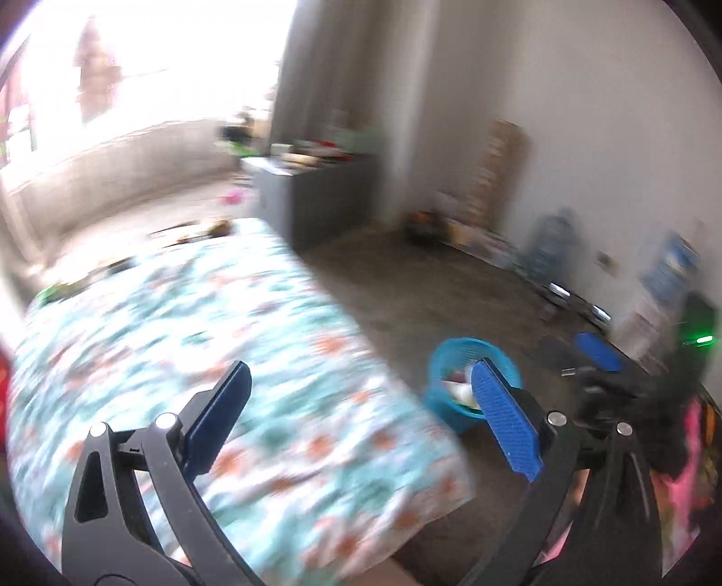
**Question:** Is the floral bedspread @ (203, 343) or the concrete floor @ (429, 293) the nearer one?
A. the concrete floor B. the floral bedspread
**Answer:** B. the floral bedspread

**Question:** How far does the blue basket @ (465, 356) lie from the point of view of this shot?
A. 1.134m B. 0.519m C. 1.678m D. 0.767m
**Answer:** D. 0.767m

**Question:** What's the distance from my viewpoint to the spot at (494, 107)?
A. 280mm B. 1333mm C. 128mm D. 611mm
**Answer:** B. 1333mm

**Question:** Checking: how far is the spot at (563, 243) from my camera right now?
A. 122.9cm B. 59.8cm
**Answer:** A. 122.9cm

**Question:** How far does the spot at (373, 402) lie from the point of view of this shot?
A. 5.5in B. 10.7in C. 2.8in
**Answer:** B. 10.7in

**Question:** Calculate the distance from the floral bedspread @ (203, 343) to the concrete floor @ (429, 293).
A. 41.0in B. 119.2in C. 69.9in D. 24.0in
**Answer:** A. 41.0in

